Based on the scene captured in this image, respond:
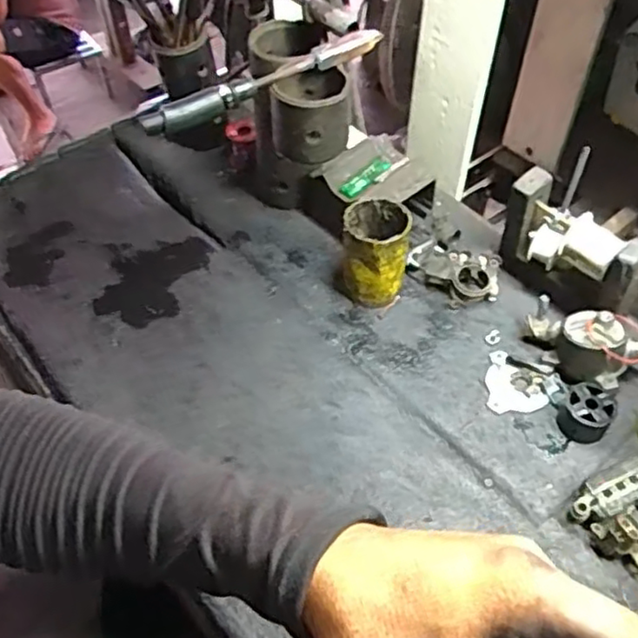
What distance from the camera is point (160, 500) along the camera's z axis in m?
0.30

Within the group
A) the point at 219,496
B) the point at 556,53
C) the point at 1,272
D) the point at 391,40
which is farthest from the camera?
the point at 391,40

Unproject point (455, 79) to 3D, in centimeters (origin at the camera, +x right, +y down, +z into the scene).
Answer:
(20.7, -36.4, 102.3)

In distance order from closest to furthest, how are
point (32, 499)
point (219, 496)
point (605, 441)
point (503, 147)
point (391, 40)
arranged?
1. point (219, 496)
2. point (32, 499)
3. point (605, 441)
4. point (503, 147)
5. point (391, 40)

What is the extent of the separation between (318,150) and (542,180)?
256 millimetres

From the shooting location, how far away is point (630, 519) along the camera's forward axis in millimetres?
631

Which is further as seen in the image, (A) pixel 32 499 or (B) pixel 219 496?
(A) pixel 32 499

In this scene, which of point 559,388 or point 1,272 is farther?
point 1,272

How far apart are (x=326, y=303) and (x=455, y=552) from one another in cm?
60.9

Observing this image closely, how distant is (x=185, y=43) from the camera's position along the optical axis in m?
0.89

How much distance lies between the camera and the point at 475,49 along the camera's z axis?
3.187 ft

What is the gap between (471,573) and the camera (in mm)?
242

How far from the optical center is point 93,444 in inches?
12.96

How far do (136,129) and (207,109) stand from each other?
1.299 ft

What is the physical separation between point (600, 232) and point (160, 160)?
2.200 feet

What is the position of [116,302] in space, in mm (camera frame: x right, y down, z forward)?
(-260, -22, 866)

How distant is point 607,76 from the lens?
250.0 cm

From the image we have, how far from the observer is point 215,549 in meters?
0.28

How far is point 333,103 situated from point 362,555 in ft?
1.88

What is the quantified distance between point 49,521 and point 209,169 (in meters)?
0.81

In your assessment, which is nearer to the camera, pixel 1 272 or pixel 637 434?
pixel 637 434

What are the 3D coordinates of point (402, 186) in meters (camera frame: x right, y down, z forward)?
(0.106, -0.170, 0.861)

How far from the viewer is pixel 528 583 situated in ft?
0.77
